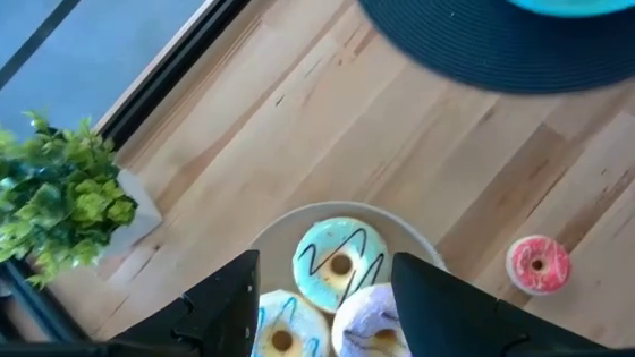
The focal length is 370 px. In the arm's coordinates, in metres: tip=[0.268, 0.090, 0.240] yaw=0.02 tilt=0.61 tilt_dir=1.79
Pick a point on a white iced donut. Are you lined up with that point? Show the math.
White iced donut: at (340, 260)
Spot straight below the gripper: (348, 288)
Offset right in the picture ≈ -0.007 m
Offset up in the picture ≈ 0.024 m
Picture right, in the arm's axes = (cos(yaw), sin(yaw)) = (cos(0.02), sin(0.02)) = (1.000, 0.020)
Picture up, in the arm's axes = (-sin(yaw), cos(yaw)) = (-0.020, 1.000)
Move = offset right × picture right + offset up × picture up = -0.007 × (1.000, 0.020) + 0.024 × (-0.020, 1.000) = (-0.007, 0.024) m
Target = tip + move = (0.268, 0.090) + (-0.007, 0.024) = (0.261, 0.114) m
Length of the move = √((-0.007)² + 0.024²) = 0.025 m
Lined up (within 0.02 m)? 0.025 ≥ 0.02, so no
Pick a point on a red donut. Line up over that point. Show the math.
Red donut: at (538, 258)
Spot straight below the gripper: (348, 288)
Offset right in the picture ≈ 0.161 m
Offset up in the picture ≈ 0.023 m
Picture right, in the arm's axes = (cos(yaw), sin(yaw)) = (cos(0.02), sin(0.02)) = (1.000, 0.020)
Picture up, in the arm's axes = (-sin(yaw), cos(yaw)) = (-0.020, 1.000)
Move = offset right × picture right + offset up × picture up = 0.161 × (1.000, 0.020) + 0.023 × (-0.020, 1.000) = (0.161, 0.026) m
Target = tip + move = (0.268, 0.090) + (0.161, 0.026) = (0.429, 0.116) m
Length of the move = √(0.161² + 0.026²) = 0.163 m
Lined up already (within 0.02 m)? 0.163 ≥ 0.02, so no
